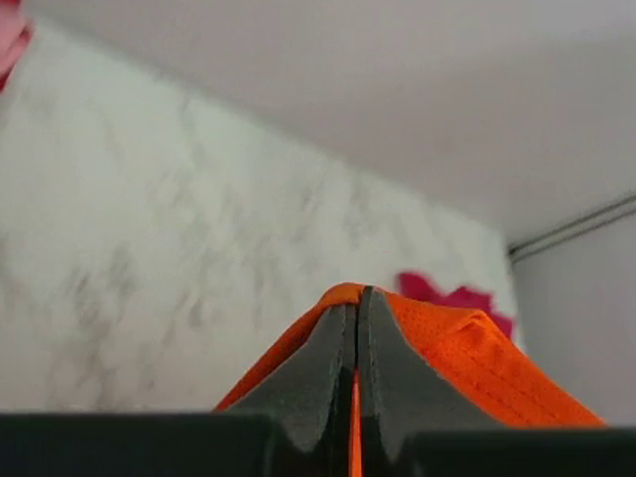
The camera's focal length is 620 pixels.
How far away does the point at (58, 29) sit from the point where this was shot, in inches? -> 25.1 in
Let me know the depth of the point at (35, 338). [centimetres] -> 51.2 cm
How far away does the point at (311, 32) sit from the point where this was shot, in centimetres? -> 64.8 cm
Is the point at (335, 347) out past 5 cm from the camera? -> Yes
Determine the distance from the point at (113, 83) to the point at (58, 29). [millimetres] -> 73 mm
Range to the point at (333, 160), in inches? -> 33.4 in
